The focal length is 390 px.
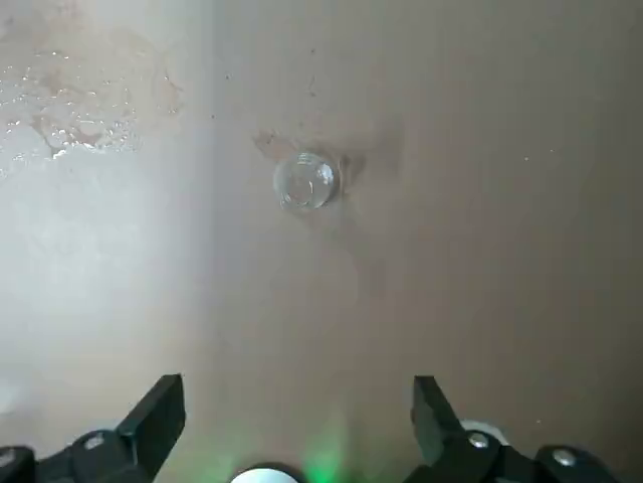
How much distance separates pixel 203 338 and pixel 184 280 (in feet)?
0.335

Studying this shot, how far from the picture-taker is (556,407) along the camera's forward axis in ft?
2.166

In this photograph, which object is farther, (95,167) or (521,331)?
(521,331)

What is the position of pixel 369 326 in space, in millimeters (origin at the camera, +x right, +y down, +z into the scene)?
(74, 134, 625)

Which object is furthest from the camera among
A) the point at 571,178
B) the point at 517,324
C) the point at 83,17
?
the point at 517,324

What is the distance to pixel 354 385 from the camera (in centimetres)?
65.1

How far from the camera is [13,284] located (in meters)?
0.607

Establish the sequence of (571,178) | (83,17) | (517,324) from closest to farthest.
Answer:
(83,17) → (571,178) → (517,324)

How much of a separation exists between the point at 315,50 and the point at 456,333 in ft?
1.567

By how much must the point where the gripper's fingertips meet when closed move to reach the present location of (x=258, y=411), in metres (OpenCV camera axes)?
(-0.101, 0.232, 0.506)

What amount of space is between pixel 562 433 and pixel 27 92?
100.1cm

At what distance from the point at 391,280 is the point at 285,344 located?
0.656ft

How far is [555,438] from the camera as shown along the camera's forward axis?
2.214 ft

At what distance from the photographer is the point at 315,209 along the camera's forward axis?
1.909ft

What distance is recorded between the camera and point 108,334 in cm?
62.8

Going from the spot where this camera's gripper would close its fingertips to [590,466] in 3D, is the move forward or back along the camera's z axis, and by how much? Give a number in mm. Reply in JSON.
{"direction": "back", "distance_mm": 69}

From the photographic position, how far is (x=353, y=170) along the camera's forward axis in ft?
1.862

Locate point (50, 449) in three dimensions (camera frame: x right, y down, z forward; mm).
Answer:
(-477, 361, 677)

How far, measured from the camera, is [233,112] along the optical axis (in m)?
0.548

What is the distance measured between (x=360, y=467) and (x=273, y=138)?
1.907 feet

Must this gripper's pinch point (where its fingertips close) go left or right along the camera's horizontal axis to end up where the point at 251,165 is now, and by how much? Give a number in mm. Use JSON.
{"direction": "left", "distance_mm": 95}

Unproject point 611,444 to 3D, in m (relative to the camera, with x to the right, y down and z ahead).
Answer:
(0.505, 0.352, 0.678)

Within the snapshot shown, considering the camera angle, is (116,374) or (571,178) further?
(116,374)

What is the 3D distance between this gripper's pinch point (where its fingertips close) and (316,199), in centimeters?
43.5

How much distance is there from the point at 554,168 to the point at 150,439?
24.43 inches

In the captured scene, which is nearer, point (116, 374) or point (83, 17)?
point (83, 17)

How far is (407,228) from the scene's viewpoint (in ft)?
1.928
